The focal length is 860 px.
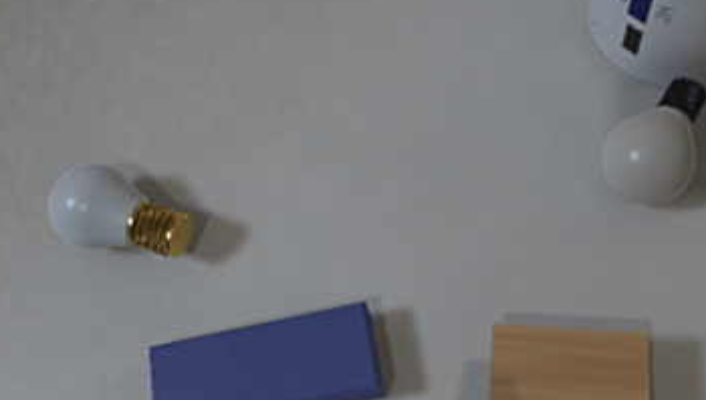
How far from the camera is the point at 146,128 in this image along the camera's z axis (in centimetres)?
34.3

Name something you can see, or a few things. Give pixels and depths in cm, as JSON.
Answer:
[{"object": "block", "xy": [569, 384], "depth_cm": 25.5}, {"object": "bulb", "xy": [113, 213], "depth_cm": 29.9}]

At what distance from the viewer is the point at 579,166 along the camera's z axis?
30.9 cm

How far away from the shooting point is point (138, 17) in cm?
36.7

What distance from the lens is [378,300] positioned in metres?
0.300
